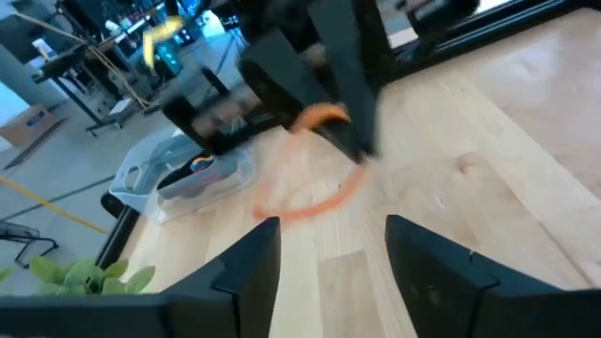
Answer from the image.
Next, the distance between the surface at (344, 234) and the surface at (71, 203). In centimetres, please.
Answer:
About 325.8 cm.
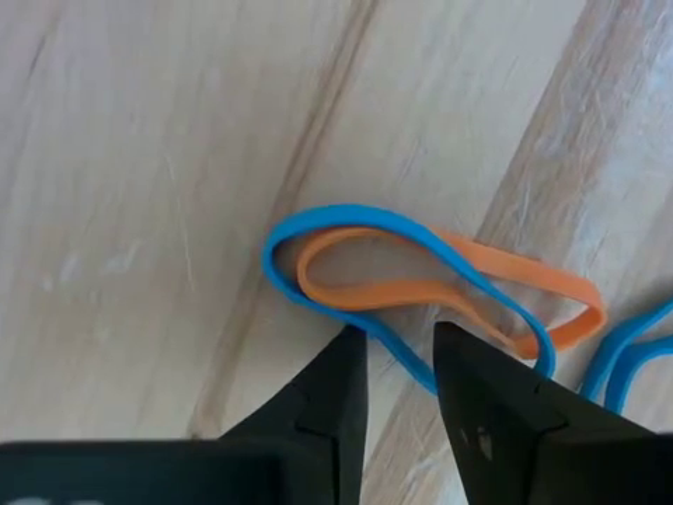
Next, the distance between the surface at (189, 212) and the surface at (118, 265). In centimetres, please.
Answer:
About 1.6 cm.
